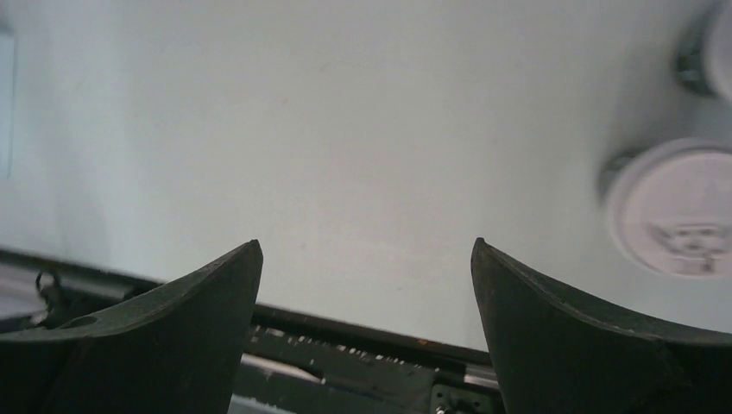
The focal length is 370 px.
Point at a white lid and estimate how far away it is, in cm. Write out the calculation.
Pixel: (669, 194)
Edges: (669, 142), (669, 273)
Size in pixels = 273 − 142 = 131 px
True size ≈ 8.1 cm
Depth = focal length × true size / size in pixels = 370 × 8.1 / 131 = 22.9 cm
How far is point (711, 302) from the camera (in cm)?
32.1
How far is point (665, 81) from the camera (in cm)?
29.2
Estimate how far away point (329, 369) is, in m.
0.461
